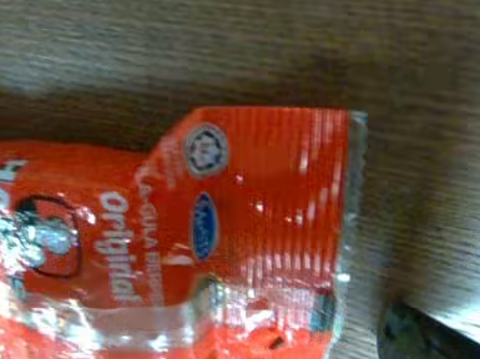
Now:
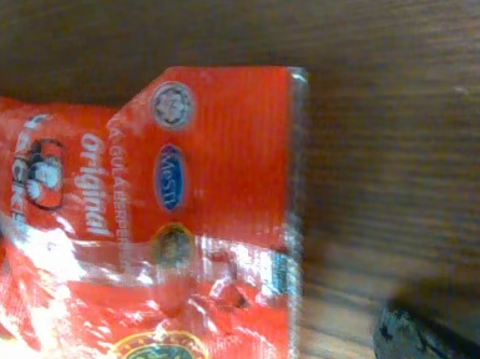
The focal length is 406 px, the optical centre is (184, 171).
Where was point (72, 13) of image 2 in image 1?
[182, 104]
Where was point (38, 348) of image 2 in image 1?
out of view
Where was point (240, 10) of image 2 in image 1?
[454, 199]
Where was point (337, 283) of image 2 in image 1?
out of view
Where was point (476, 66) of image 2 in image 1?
out of view
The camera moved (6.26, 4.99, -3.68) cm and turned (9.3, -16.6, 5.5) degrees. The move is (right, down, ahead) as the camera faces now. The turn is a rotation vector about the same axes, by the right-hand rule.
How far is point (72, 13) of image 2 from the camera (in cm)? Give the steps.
Match in image 1: (182, 104)
Lens distortion: small
Corrected for the turn = (182, 104) rotated by (-9.3, 16.6, -5.5) degrees = (299, 164)
Parallax in x = 299 − 72 = 227 px
Pixels from centre = 299 − 184 = 115 px
Depth = (focal length × move right − pixels from centre × move ahead) ÷ parallax = (406 × 6.26 − 115 × (-3.68)) ÷ 227 = (2541.56 − (-423.2)) ÷ 227 = 2964.76 ÷ 227 = 13.1 cm
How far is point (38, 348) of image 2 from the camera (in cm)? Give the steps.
Match in image 1: out of view, so can't triangulate
Estimated depth ≈ 13.6 cm
